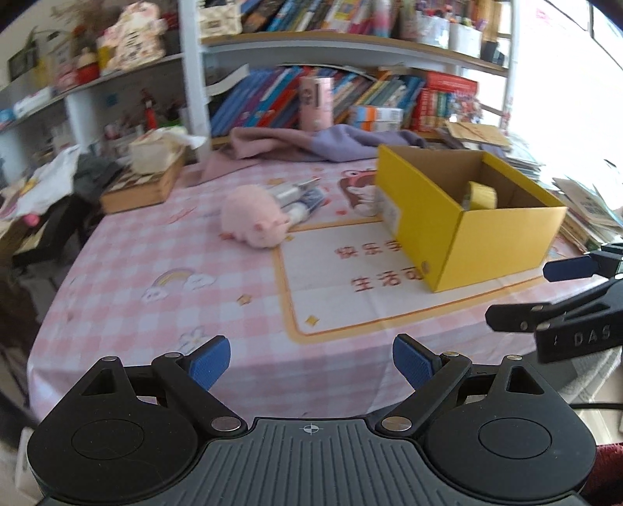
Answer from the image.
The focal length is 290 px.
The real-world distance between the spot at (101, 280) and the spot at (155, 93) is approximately 75 cm.
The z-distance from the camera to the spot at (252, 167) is 64 cm.
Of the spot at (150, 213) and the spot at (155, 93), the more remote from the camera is the spot at (155, 93).
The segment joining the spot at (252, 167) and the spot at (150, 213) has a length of 26 cm.
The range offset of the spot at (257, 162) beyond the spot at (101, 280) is 30 cm.
